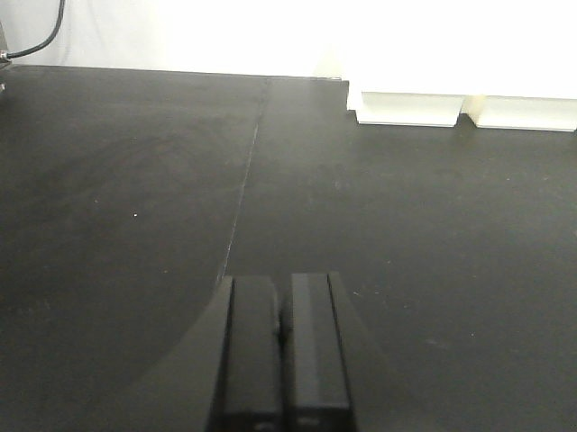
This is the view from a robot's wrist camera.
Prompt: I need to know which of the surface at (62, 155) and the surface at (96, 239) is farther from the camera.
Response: The surface at (62, 155).

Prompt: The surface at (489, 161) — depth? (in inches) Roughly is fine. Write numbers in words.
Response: Twenty inches.

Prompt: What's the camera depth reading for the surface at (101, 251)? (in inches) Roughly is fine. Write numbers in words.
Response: Fourteen inches.

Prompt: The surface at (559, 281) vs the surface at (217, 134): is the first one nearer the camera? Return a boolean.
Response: True

